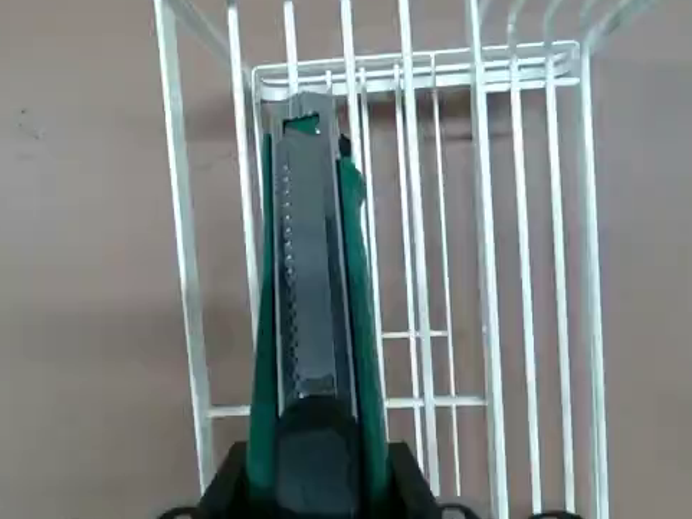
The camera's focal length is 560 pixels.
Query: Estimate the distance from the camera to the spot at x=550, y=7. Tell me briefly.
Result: Around 31.5 centimetres.
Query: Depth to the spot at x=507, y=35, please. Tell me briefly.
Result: It's 32.0 centimetres away.
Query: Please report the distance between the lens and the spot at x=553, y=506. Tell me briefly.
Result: 33.4 centimetres or so.
